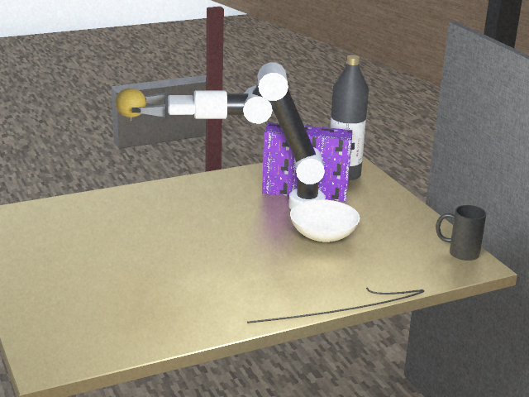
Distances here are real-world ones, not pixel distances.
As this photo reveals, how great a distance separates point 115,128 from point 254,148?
0.692m

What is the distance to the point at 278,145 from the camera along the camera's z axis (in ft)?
7.240

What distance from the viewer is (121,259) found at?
6.466 ft

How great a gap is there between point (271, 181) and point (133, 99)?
1.339ft

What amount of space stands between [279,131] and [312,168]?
14.1 centimetres

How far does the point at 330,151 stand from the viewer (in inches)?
86.41

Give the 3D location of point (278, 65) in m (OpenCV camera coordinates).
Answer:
(0.032, -0.295, 2.073)

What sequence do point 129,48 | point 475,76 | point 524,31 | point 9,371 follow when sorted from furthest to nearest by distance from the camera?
point 129,48
point 524,31
point 475,76
point 9,371

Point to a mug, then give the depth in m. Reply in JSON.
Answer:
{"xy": [464, 231], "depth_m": 1.988}

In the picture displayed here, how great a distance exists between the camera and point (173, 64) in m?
5.705

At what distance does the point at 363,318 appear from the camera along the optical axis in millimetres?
1836

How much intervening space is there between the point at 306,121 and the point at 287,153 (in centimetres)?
276.9

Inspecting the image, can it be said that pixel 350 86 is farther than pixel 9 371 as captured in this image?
Yes

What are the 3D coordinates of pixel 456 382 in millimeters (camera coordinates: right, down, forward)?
(570, 545, 2760)

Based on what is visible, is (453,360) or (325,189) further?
(453,360)

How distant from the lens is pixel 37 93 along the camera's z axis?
5.188 m

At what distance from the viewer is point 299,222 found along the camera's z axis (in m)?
2.109

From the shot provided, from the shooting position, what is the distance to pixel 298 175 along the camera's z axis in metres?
2.133
